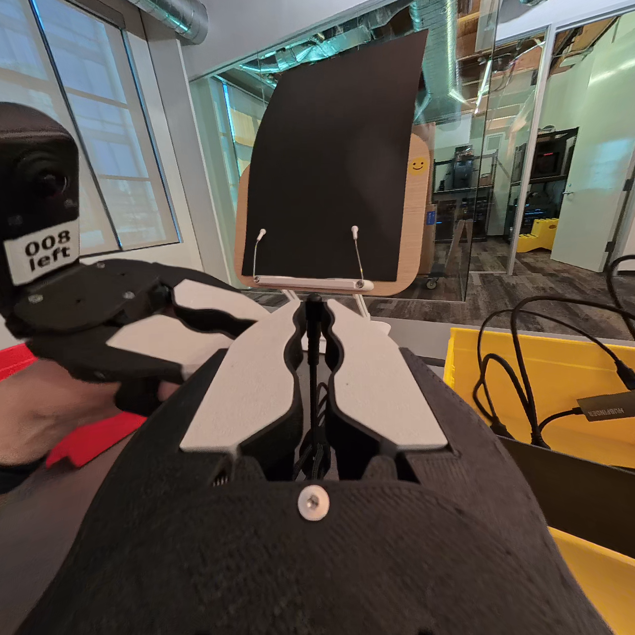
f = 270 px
Determine whether the bin located at (493,345) is located at a distance greater than 20 cm from the camera. (Y/N) Y
Which sits closer to the camera, the wooden stand located at (414,198) or point (469,105), in this frame? Tell me briefly. Pretty sure it's the wooden stand located at (414,198).
Can you tell how far point (239,167) is from the camera? Tell me briefly. The camera is 421 cm from point (239,167).
